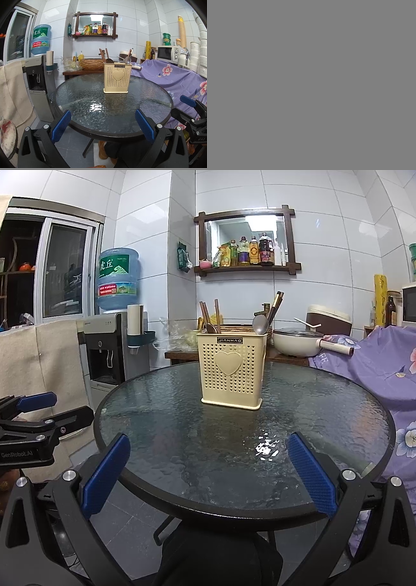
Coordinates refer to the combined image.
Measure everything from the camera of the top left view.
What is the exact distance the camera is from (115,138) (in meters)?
0.17

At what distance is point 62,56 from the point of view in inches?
34.88

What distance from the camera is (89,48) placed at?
4.104 feet

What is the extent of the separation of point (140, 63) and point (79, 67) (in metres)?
1.15

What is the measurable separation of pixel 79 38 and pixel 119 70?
3.947ft

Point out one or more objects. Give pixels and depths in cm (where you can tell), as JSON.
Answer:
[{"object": "cream perforated utensil holder", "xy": [117, 77], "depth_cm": 38.6}, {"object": "woven basket", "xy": [90, 64], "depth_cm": 94.5}, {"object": "purple floral cloth", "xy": [174, 77]}, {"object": "dark wooden spoon", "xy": [109, 60], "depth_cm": 36.9}, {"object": "metal spoon", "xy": [128, 60], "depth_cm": 38.9}, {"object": "water dispenser", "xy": [37, 82]}]

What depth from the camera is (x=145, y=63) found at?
114.9 cm

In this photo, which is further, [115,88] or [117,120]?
[115,88]

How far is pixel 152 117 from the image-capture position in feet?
0.78

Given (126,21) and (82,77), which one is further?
(126,21)

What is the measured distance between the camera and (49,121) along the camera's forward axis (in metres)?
0.91

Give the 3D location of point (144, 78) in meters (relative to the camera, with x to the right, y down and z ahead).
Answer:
(0.497, -0.106, 0.855)

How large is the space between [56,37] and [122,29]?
1121 mm

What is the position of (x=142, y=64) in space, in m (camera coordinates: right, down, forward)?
(0.650, -0.373, 1.162)

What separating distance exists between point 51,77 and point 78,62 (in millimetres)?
470

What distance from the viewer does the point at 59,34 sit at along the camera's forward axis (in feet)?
2.50

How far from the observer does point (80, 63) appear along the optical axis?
3.365 ft

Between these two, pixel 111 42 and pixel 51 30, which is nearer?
pixel 51 30
